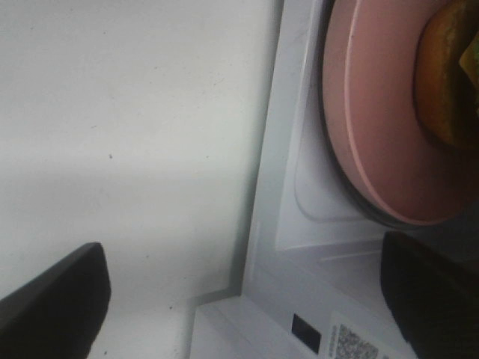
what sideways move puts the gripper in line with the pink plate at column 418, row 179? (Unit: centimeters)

Right 12.5 centimeters

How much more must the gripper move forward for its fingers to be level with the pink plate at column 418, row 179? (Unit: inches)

5.9 inches

